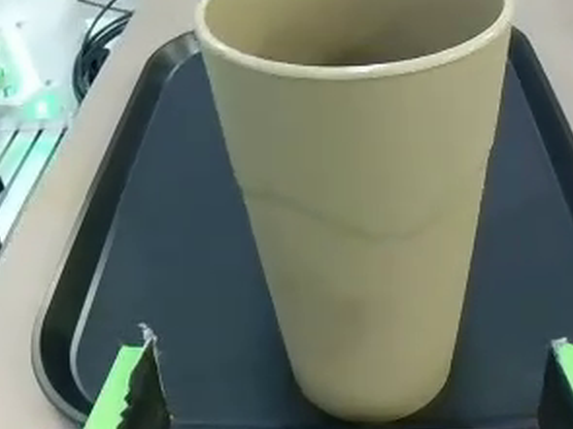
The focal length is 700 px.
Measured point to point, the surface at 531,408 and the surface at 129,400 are 18.7 centimetres apart.
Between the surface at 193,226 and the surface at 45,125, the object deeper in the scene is the surface at 45,125.
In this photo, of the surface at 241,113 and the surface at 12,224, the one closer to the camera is the surface at 241,113.
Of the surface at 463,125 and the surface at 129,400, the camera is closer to the surface at 129,400.
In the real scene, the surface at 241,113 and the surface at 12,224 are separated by 49.3 centimetres, point to point.
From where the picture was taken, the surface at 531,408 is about 25.5 centimetres away.
